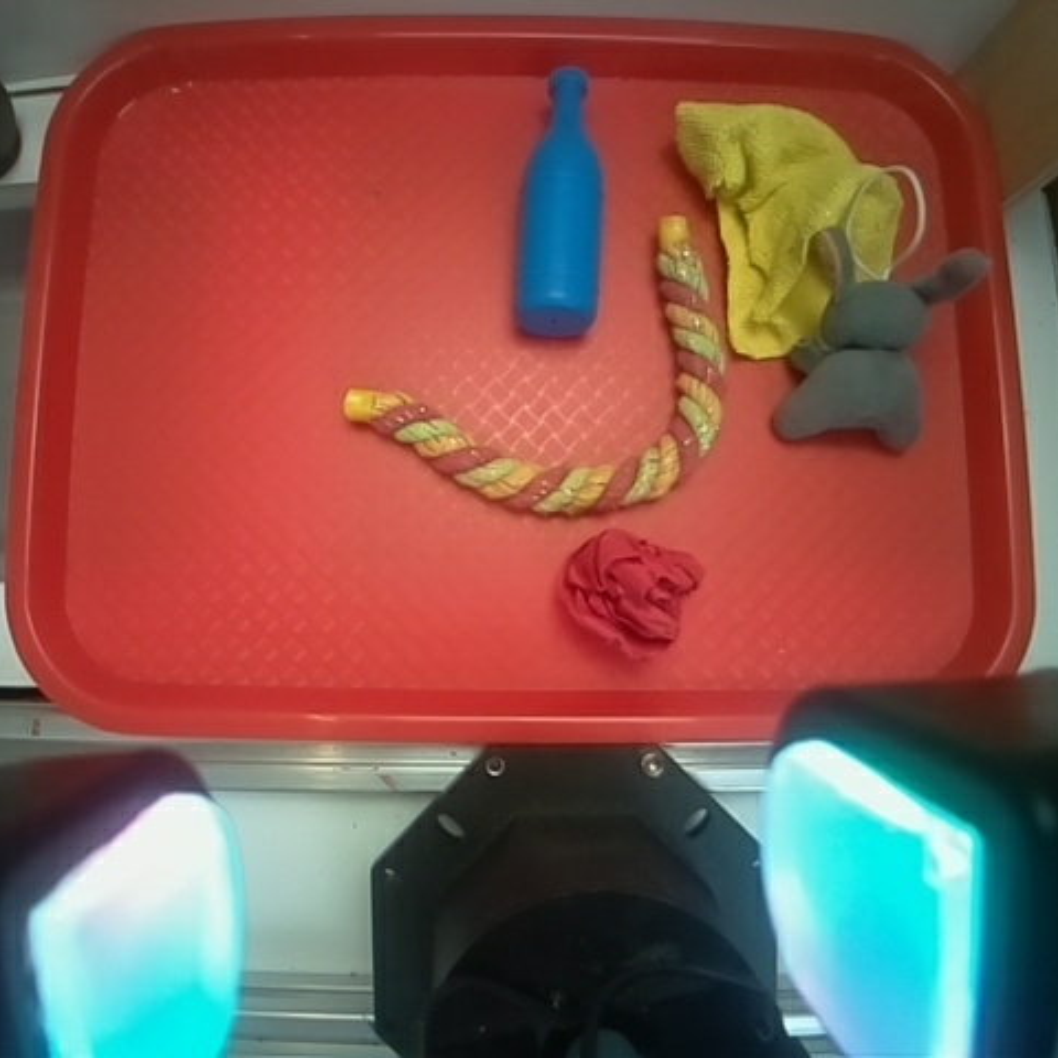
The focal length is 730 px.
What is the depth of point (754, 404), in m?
0.325
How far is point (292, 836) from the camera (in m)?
0.312
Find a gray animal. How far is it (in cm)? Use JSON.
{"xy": [860, 384], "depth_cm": 29.7}
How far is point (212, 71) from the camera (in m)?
0.335
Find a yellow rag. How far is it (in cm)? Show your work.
Position in the image: (781, 177)
Edges: (721, 232), (896, 185)
Size in the image = sqrt((896 - 721)^2 + (232 - 185)^2) = 181 px
True size: about 7.4 cm
Distance from the camera = focal length * true size / size in the image = 730 * 7.4 / 181 = 29.8 cm
